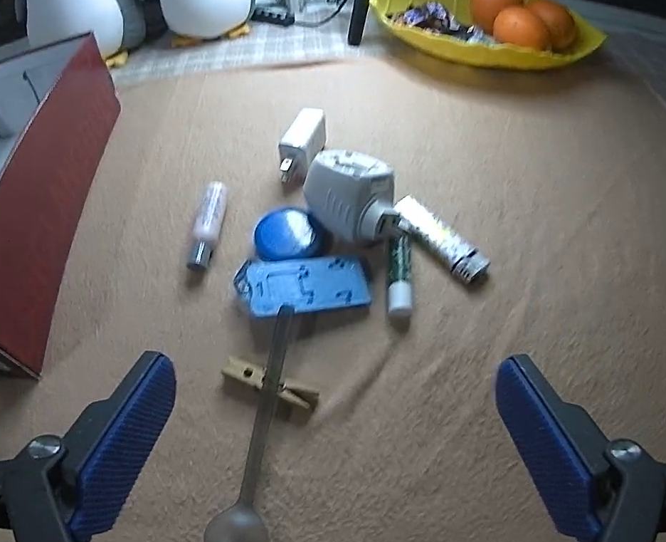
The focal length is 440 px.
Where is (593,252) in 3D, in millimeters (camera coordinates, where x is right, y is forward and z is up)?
(210, 310, 11)

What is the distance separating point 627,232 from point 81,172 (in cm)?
48.7

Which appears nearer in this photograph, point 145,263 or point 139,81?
point 145,263

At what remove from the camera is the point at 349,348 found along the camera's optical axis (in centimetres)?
27.6

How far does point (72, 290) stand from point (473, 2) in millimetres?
559

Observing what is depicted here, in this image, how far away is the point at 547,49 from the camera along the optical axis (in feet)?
1.386

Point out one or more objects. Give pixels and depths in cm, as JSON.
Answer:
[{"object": "clothespin", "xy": [244, 375], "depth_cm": 25.5}, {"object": "spoon", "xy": [254, 444], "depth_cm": 23.3}]

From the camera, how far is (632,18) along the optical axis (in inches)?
22.14

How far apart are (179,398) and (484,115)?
14.58 inches

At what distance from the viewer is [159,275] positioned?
1.012 ft

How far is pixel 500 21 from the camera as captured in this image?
1.402 ft

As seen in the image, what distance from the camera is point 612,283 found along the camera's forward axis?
11.53 inches

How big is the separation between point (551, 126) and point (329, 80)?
0.793ft

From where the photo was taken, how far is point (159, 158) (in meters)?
0.379

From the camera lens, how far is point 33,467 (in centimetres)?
6.3

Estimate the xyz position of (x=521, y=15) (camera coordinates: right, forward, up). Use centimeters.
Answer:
(22.1, 41.4, 29.3)

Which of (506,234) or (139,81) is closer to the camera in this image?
(506,234)

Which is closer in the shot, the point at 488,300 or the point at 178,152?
the point at 488,300
